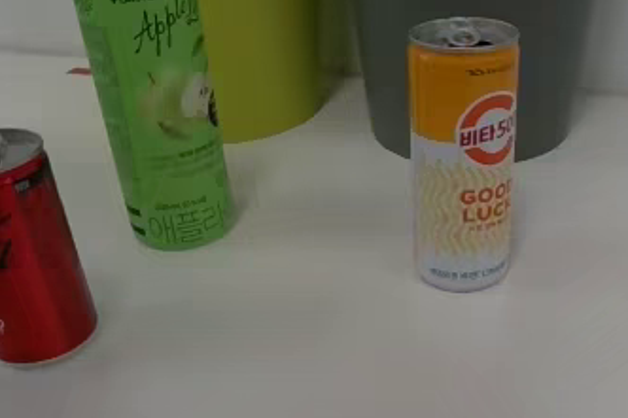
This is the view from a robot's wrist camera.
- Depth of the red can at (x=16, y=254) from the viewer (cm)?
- It's 32.8 cm away.
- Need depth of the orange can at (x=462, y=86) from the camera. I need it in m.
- Depth: 0.338 m.
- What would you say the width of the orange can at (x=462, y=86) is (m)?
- About 0.051 m across.
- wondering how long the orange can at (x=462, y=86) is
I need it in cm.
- That's around 13.9 cm.
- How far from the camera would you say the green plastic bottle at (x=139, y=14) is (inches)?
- It's about 14.7 in away.
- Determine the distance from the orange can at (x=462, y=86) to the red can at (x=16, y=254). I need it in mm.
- Close to 214 mm.
